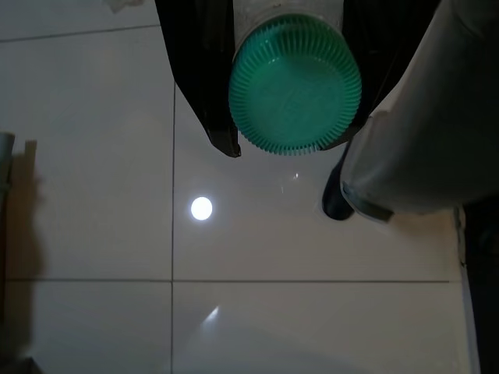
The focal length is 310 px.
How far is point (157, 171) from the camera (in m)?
0.602
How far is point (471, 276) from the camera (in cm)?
53.0
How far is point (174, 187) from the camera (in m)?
0.592
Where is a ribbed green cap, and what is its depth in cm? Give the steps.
Position in the image: (295, 83)
Endpoints: (229, 84), (361, 84)
Size in the image = 361 - 229 = 132 px
Physical size ≈ 3.0 cm
Distance from the camera = focal length * physical size / size in the image = 310 * 3.0 / 132 = 7.0 cm
